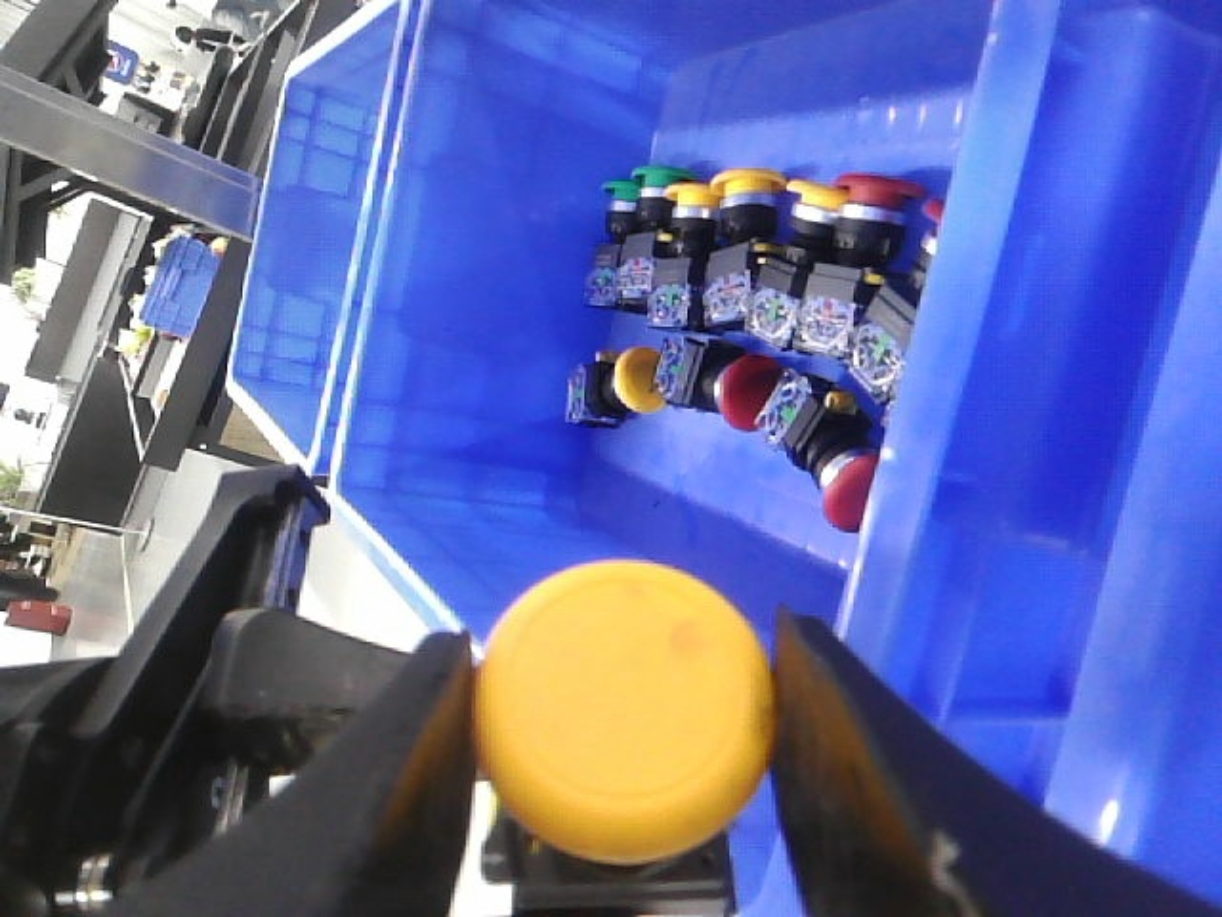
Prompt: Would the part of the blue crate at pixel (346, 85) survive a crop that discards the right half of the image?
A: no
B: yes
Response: B

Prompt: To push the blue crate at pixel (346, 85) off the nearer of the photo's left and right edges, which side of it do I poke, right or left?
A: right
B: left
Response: A

